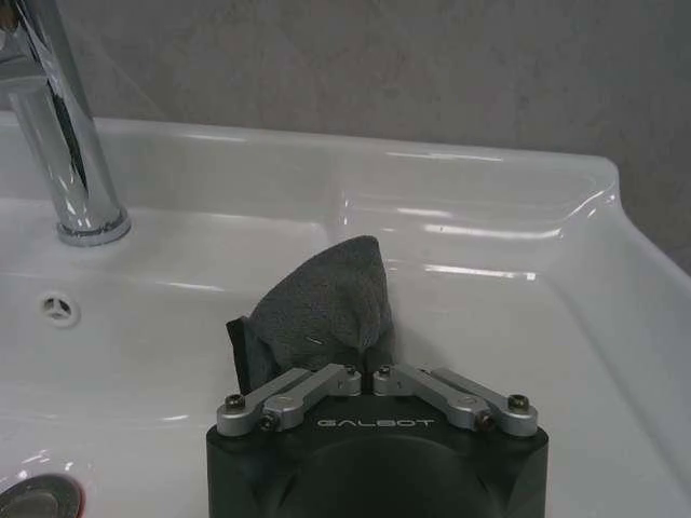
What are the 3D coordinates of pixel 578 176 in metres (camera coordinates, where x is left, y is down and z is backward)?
(-0.194, -0.069, -0.339)

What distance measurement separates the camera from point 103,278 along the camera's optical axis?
0.987 feet

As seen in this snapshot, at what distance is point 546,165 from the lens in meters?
0.339

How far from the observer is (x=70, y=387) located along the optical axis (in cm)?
32.5

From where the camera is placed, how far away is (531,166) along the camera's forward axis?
0.339 m

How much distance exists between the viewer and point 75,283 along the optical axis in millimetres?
300

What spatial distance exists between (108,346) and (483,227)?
0.311 meters

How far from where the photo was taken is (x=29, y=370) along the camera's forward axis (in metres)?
0.320

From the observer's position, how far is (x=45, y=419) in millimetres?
324

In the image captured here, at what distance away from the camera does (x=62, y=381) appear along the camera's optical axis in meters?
0.323

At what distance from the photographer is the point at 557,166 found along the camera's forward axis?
0.339m

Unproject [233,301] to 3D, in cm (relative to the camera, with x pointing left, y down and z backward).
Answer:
(7.4, 2.8, -29.9)

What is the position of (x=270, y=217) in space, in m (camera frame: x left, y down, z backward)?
(0.059, -0.038, -0.368)
